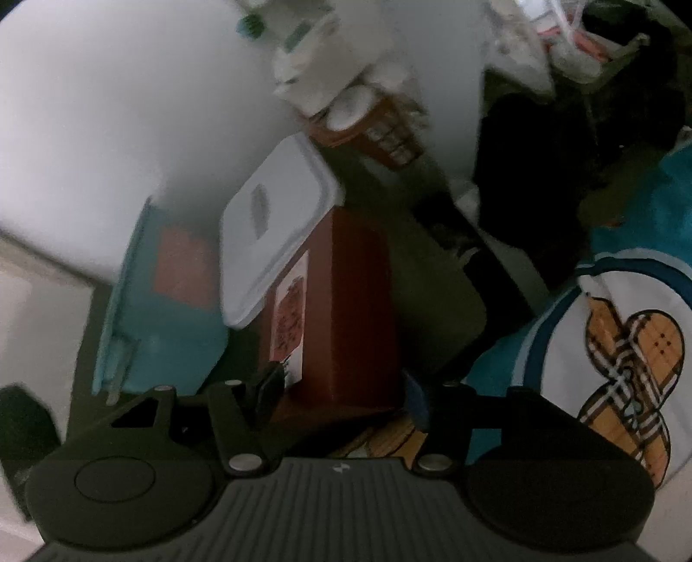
Give me the depth of the spot at <143, 133>.
(a) 16.2 inches
(b) 8.8 inches
(a)

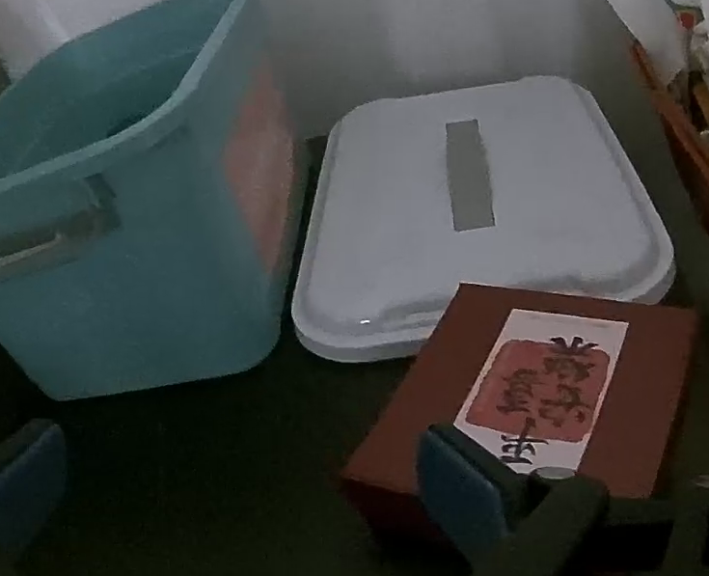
Give me the depth of the spot at <529, 233>.
(a) 39.6 inches
(b) 23.6 inches
(c) 14.1 inches
(d) 8.4 inches
(c)

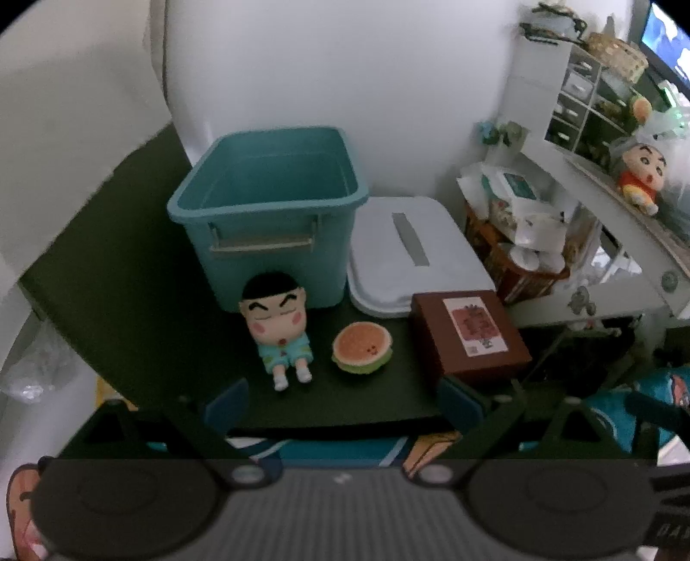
Give me the depth of the spot at <164, 293>.
(a) 12.6 inches
(b) 18.5 inches
(a)

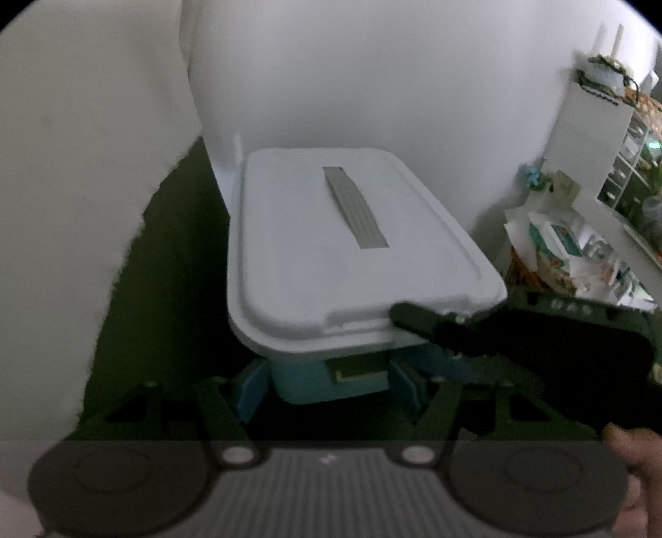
Give me the depth of the spot at <415, 93>.
(a) 8.9 inches
(b) 16.1 inches
(b)

